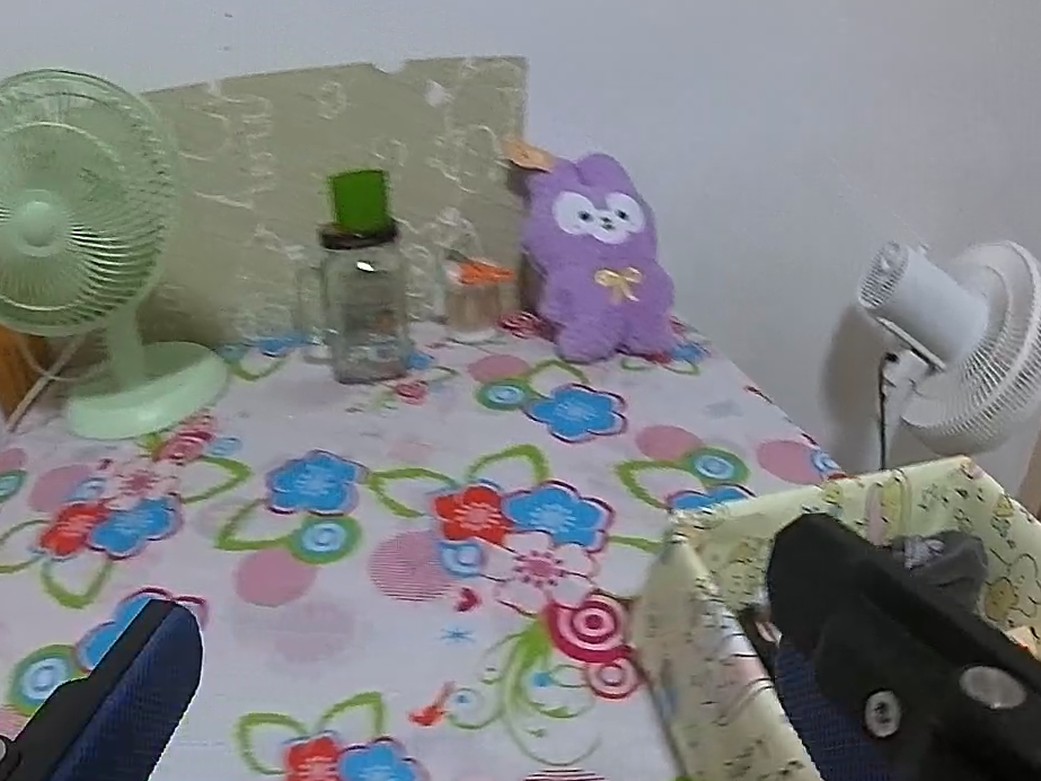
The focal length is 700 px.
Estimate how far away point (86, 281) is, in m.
0.462
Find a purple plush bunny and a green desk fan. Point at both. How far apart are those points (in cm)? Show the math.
Purple plush bunny: pixel (592, 243), depth ~ 64.3 cm
Green desk fan: pixel (54, 177), depth ~ 41.0 cm
Gap in the image plane ~ 41.1 cm
Depth gap = 64.3 - 41.0 = 23.3 cm
Distance = sqrt(gap in the image plane**2 + depth gap**2) = sqrt(41.1**2 + 23.3**2) = 47.2 cm
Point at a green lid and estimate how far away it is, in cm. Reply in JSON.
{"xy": [361, 192], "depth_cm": 56.6}
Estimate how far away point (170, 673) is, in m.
0.100
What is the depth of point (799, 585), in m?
0.089
